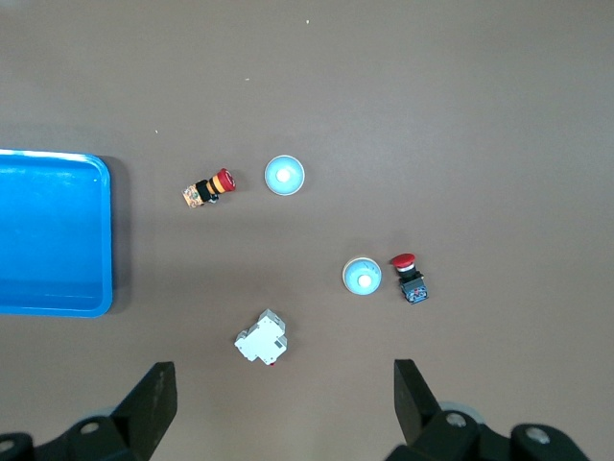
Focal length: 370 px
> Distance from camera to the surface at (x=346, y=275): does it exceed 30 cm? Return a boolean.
true
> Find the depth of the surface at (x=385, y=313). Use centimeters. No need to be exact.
Depth: 64 cm.
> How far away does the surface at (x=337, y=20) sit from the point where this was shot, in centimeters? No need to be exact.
Somewhere near 57 cm.
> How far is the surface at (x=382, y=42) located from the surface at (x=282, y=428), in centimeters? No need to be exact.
Roughly 68 cm in a straight line.
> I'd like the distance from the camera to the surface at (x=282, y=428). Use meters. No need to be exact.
0.67 m or so.
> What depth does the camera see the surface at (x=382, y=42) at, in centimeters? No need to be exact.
Close to 58 cm.
